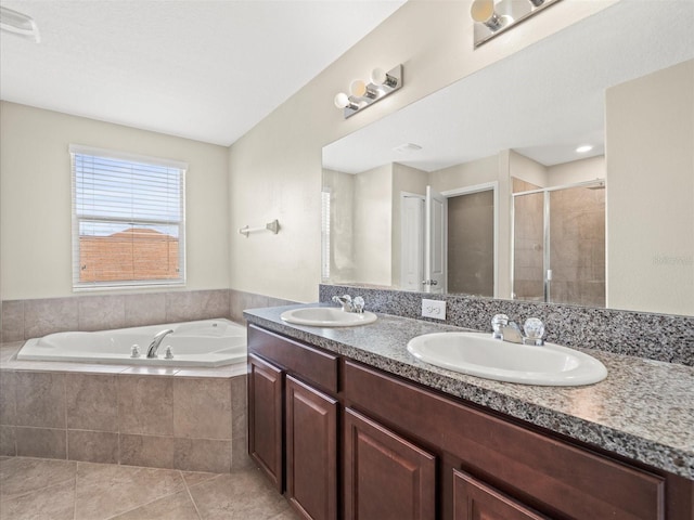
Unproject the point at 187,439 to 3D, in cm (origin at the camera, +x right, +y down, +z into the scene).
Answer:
(-94, 106, 202)

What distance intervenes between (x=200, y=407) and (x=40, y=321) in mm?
1840

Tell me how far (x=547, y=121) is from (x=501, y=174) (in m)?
0.24

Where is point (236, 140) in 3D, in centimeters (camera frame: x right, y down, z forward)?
(-114, -124, 354)

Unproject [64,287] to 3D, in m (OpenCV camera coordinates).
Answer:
(-2.38, 0.23, 2.89)

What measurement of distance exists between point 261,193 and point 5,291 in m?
2.11

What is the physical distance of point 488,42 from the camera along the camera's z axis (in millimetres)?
1327

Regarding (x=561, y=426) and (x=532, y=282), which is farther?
(x=532, y=282)

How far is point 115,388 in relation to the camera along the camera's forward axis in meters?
2.06

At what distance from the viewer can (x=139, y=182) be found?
3.24 metres

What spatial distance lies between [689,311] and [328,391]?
1.13m

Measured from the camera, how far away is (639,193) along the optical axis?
39.1 inches

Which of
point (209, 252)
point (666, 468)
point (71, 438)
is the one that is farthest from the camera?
point (209, 252)

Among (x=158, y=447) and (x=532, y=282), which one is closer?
(x=532, y=282)

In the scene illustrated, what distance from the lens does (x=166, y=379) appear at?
6.63 feet

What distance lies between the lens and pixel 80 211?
2.95m

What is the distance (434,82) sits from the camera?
5.08ft

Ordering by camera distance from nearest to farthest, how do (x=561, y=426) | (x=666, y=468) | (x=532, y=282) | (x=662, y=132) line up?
(x=666, y=468), (x=561, y=426), (x=662, y=132), (x=532, y=282)

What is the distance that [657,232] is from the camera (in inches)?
37.8

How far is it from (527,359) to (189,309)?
3.25 m

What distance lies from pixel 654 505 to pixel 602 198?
85 cm

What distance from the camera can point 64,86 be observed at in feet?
7.97

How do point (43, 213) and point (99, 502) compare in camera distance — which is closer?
point (99, 502)
